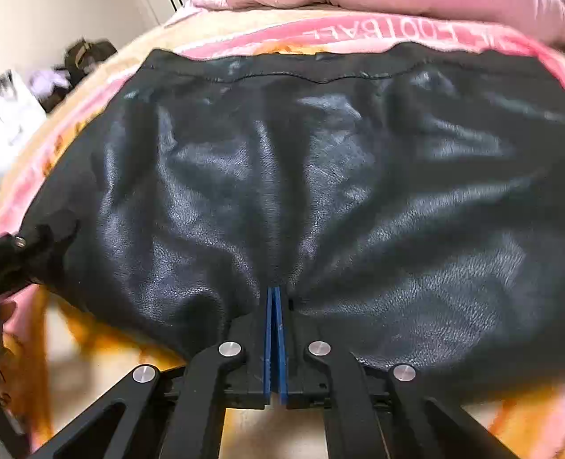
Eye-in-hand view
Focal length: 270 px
### Which one is more in the foreground, the point at (59, 372) or the point at (488, 162)? Answer in JSON.
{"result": "point at (488, 162)"}

### Does the gap between the lens and the point at (211, 172) exceed 3 inches? Answer in JSON.
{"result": true}

### Determine whether the point at (322, 107) is positioned farther from the camera than the point at (492, 263). Answer in JSON.
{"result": true}

### Is the point at (70, 383) more distant from the camera than 3.6 inches? Answer in JSON.
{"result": true}

### How far away does the point at (270, 237) sit from the point where this was shot? Report lengths in inches. Answer in JSON.
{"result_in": 5.0}

### Next, the distance between the point at (488, 162) and the point at (322, 107). Report lengths in inches. Answer in JSON.
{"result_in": 4.1}

